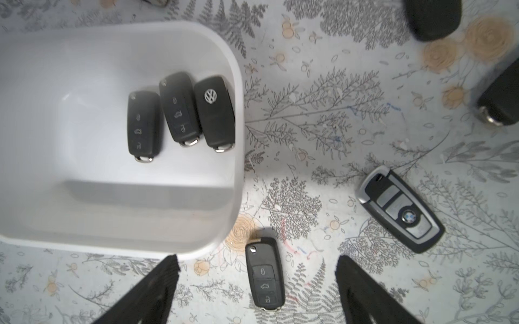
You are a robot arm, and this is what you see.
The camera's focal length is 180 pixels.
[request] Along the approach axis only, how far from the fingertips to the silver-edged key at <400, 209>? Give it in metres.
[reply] 0.065
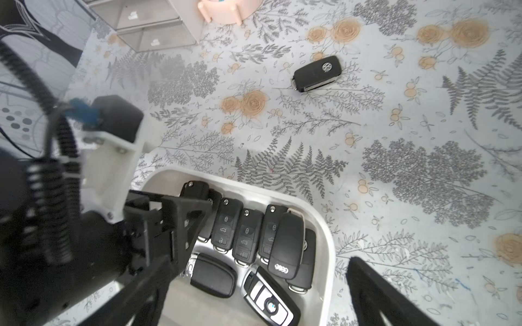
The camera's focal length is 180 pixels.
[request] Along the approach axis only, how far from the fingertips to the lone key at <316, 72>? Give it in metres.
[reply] 0.223
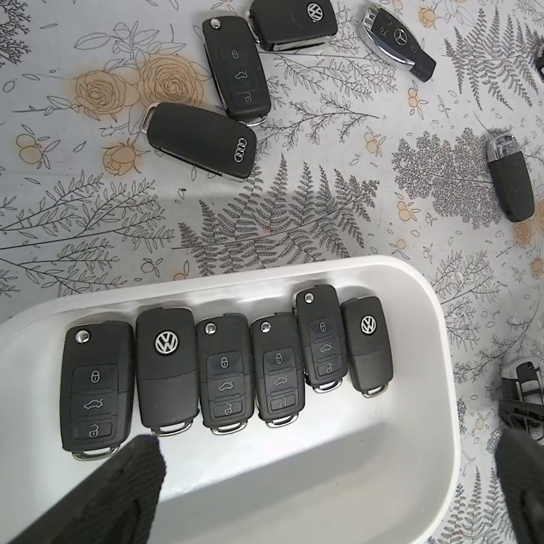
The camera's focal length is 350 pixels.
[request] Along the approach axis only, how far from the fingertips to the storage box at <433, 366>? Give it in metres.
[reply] 0.114
